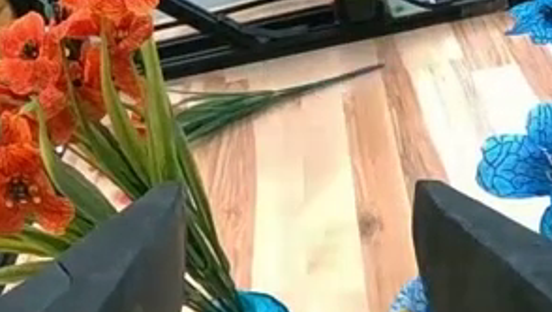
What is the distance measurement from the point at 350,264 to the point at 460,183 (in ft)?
0.391

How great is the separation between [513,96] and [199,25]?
14.14 inches

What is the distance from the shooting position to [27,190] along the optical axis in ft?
0.668

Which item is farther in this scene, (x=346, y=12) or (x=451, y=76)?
(x=346, y=12)

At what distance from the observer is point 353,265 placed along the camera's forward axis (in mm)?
480

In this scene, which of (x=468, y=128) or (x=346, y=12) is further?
(x=346, y=12)

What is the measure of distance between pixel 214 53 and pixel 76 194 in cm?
56.1

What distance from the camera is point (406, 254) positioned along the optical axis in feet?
1.561

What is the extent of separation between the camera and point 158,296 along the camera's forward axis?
0.092 meters

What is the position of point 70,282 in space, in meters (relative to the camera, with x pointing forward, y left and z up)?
(0.068, 0.023, -0.014)

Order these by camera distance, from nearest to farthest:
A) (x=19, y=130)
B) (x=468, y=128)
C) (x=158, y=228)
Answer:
(x=158, y=228)
(x=19, y=130)
(x=468, y=128)

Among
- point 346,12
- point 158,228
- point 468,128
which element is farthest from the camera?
point 346,12

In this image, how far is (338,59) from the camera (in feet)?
2.346

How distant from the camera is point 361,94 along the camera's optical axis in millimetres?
648

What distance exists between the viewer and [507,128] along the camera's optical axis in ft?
1.810

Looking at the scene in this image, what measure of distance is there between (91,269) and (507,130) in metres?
0.533

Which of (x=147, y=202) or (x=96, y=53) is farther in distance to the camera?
(x=96, y=53)

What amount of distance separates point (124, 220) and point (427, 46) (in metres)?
0.646

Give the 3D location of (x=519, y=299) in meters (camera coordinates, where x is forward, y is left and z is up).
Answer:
(0.078, -0.030, -0.018)

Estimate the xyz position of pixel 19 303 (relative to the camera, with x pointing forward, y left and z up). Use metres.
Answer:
(0.064, 0.027, -0.016)

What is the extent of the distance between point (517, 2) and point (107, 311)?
736 mm

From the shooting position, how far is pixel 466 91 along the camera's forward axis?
1.997 ft

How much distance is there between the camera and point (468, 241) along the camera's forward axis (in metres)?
0.089
